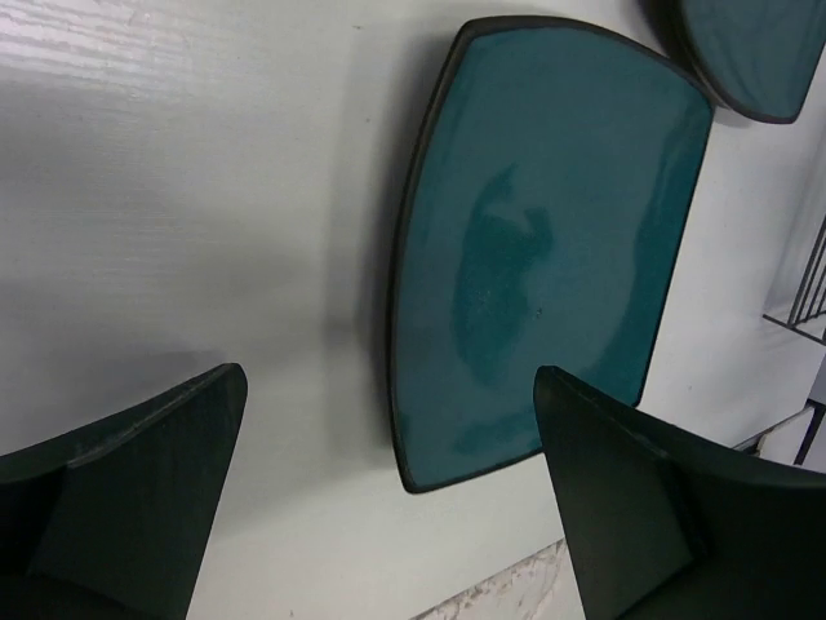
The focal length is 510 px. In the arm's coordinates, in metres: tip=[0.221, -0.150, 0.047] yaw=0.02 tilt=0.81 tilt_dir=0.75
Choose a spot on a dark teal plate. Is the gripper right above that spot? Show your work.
Dark teal plate: pixel (555, 168)
Going straight down, the gripper lands at: (329, 336)
Offset right in the image ≈ 0.093 m
Offset up in the image ≈ 0.053 m
Image right, in the arm's axes = (cos(yaw), sin(yaw)) = (cos(0.02), sin(0.02)) = (1.000, 0.020)
Image up, in the arm's axes = (-sin(yaw), cos(yaw)) = (-0.020, 1.000)
Move = offset right × image right + offset up × image up = 0.093 × (1.000, 0.020) + 0.053 × (-0.020, 1.000) = (0.092, 0.055) m
Goal = tip + move = (0.221, -0.150) + (0.092, 0.055) = (0.313, -0.095) m
Length of the move = √(0.092² + 0.055²) = 0.107 m
Lined up (within 0.02 m)? 0.107 ≥ 0.02, so no
